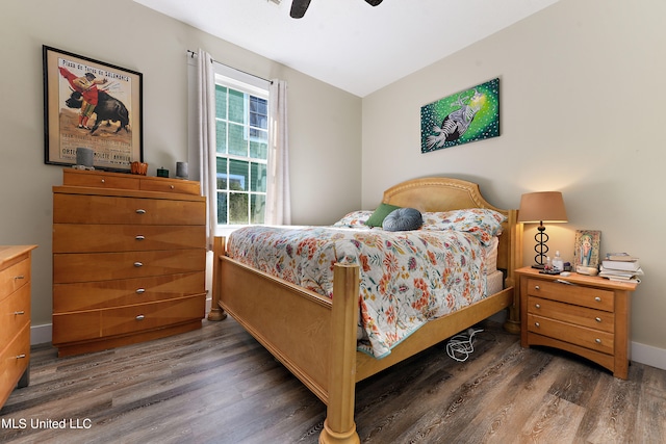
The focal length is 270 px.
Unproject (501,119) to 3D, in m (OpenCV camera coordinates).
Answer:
(1.62, -1.00, 2.64)

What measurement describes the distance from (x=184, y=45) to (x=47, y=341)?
2790mm

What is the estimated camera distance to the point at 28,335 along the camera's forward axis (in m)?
1.53

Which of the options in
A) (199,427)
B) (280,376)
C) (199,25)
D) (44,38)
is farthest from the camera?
(199,25)

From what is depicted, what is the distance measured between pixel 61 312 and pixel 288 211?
81.0 inches

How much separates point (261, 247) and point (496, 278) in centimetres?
193

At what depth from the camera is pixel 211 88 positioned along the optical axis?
275 centimetres

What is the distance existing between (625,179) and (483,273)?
120cm

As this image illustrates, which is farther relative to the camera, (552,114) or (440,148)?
(440,148)

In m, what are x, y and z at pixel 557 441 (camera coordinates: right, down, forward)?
(0.96, 0.94, 1.18)

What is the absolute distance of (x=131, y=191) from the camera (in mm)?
1984

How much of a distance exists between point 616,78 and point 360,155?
2.70m

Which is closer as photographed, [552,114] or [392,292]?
[392,292]

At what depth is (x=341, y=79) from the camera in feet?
12.0

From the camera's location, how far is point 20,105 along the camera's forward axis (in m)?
1.99

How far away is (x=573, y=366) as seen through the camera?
1798 millimetres

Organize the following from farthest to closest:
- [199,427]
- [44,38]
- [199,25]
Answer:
[199,25], [44,38], [199,427]

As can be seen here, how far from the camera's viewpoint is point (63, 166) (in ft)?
6.98

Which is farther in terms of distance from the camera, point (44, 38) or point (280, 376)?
point (44, 38)

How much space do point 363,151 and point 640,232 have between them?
3005 mm

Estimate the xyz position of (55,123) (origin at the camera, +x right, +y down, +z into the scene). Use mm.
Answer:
(-2130, -759, 2100)

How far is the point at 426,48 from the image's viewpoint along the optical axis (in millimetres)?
2941

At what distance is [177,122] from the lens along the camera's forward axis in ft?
8.66
